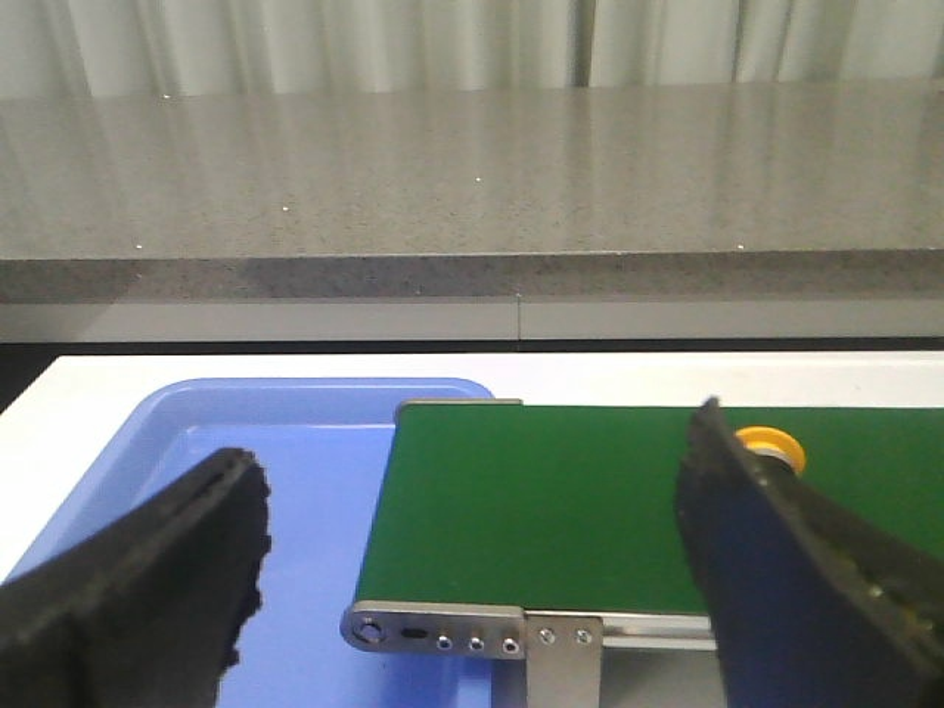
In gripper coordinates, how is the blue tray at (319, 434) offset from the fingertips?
Left: 0.106 metres, down: 0.188 metres, forward: 0.372 metres
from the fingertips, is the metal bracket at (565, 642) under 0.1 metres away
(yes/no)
No
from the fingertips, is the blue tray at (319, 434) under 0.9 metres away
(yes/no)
Yes
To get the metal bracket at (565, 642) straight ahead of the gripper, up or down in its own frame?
Down
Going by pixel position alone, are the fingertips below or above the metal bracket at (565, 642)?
Above
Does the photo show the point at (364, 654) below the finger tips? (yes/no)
Yes
